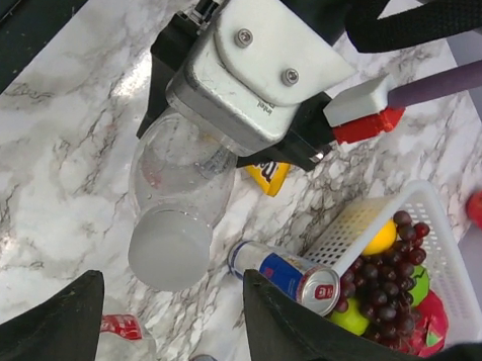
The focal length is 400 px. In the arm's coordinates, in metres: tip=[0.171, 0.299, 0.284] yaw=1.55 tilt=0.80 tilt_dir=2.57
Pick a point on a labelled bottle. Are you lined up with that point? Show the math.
Labelled bottle: pixel (126, 357)
Spot straight below the gripper: (158, 271)
Error right in the picture ≈ 0.029 m (as if seen from straight overhead; perspective puts the point's pixel left of the landing spot)
Error up in the picture ≈ -0.116 m
Picture right, in the arm's axes = (cos(yaw), sin(yaw)) = (cos(1.55), sin(1.55)) = (0.021, 1.000)
Picture up, in the arm's axes = (-sin(yaw), cos(yaw)) = (-1.000, 0.021)
Move = error right × picture right + error up × picture up = 0.029 × (0.021, 1.000) + (-0.116) × (-1.000, 0.021) = (0.117, 0.027) m
Target = tip + move = (0.171, 0.299) + (0.117, 0.027) = (0.288, 0.326) m
Distance to move = √(0.117² + 0.027²) = 0.120 m
Lined up (within 0.02 m)? 0.120 ≥ 0.02, so no
